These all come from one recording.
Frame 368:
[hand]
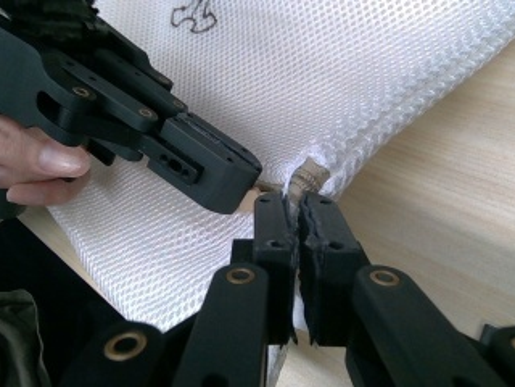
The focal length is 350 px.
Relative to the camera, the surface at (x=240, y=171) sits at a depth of 0.143 meters.
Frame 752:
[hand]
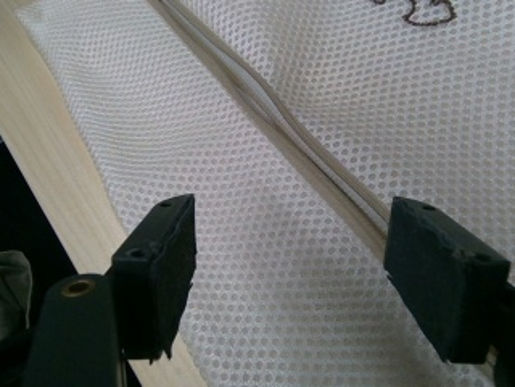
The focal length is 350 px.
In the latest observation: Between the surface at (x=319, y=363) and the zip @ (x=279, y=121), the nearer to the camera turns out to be the surface at (x=319, y=363).
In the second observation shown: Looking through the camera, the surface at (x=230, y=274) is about 0.147 meters away.
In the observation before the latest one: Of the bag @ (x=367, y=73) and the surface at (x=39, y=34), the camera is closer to the surface at (x=39, y=34).
